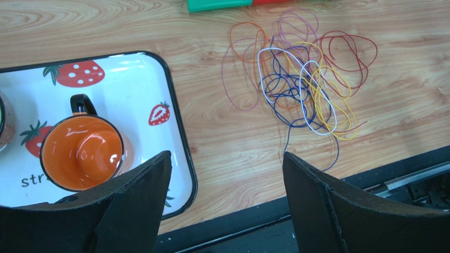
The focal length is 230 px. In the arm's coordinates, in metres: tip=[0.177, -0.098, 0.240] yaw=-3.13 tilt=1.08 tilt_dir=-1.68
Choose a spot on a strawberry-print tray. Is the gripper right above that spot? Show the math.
Strawberry-print tray: at (124, 80)
Spot straight below the gripper: (195, 166)
Error right in the picture ~ -0.119 m
Error up in the picture ~ 0.135 m
Picture right, in the arm's axes = (cos(yaw), sin(yaw)) = (cos(-3.13), sin(-3.13)) = (-1.000, -0.012)
Picture up, in the arm's axes = (-sin(yaw), cos(yaw)) = (0.012, -1.000)
Move = error right * picture right + error up * picture up = -0.119 * (-1.000, -0.012) + 0.135 * (0.012, -1.000) = (0.121, -0.134) m
New position = tip + move = (0.177, -0.098) + (0.121, -0.134) = (0.298, -0.232) m
Distance to move = sqrt(0.121**2 + (-0.134)**2) = 0.181 m
Lined up (within 0.02 m)? 0.181 >= 0.02, so no
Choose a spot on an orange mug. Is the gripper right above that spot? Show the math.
Orange mug: at (86, 155)
Spot straight below the gripper: (195, 166)
Error right in the picture ~ -0.159 m
Error up in the picture ~ 0.013 m
Picture right, in the arm's axes = (cos(yaw), sin(yaw)) = (cos(-3.13), sin(-3.13)) = (-1.000, -0.012)
Picture up, in the arm's axes = (-sin(yaw), cos(yaw)) = (0.012, -1.000)
Move = error right * picture right + error up * picture up = -0.159 * (-1.000, -0.012) + 0.013 * (0.012, -1.000) = (0.159, -0.011) m
New position = tip + move = (0.177, -0.098) + (0.159, -0.011) = (0.336, -0.109) m
Distance to move = sqrt(0.159**2 + (-0.011)**2) = 0.159 m
Lined up (within 0.02 m)? 0.159 >= 0.02, so no
